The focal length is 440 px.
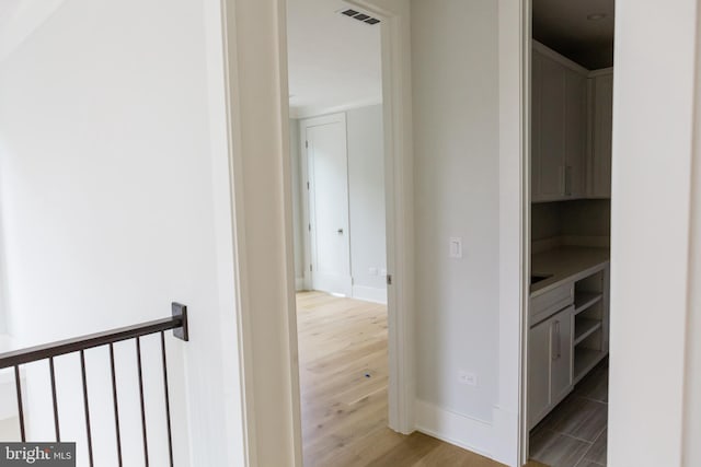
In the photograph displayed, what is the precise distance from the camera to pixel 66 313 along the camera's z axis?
293 centimetres

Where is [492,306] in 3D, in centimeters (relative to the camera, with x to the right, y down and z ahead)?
(76, 39, 237)

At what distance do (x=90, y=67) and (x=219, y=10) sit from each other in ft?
4.70

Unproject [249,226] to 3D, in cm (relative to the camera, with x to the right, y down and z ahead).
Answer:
(-34, -2, 148)

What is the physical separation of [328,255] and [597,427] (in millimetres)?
4569

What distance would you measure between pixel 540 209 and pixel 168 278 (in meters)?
3.28

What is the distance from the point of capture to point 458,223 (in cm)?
247

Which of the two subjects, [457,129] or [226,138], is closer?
[226,138]

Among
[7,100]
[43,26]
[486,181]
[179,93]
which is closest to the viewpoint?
[179,93]

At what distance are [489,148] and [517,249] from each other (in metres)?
0.55

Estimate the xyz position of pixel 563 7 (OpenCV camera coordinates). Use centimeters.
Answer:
(146, -155, 305)

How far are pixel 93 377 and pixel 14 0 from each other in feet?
8.28

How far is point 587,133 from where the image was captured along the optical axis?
391 centimetres

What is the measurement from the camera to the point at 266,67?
151 centimetres

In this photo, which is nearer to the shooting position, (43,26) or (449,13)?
(449,13)

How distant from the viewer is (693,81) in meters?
0.45

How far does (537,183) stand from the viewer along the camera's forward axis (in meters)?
3.10

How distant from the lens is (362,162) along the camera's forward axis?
612 cm

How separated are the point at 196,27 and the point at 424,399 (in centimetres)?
231

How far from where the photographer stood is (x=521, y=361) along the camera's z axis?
7.45 feet

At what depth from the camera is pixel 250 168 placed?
57.9 inches

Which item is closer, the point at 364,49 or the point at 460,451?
the point at 460,451

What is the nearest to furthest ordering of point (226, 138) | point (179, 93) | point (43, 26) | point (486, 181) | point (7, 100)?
point (226, 138) < point (179, 93) < point (486, 181) < point (43, 26) < point (7, 100)
